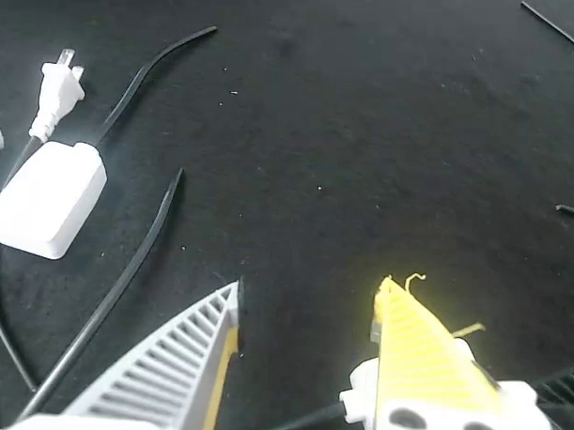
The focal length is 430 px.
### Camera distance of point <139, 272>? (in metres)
~0.190m

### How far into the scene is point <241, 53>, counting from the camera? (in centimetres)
~27.5cm

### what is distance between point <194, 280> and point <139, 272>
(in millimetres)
~25mm

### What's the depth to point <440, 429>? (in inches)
~2.7in

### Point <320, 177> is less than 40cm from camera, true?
yes

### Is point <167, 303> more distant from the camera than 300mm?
no

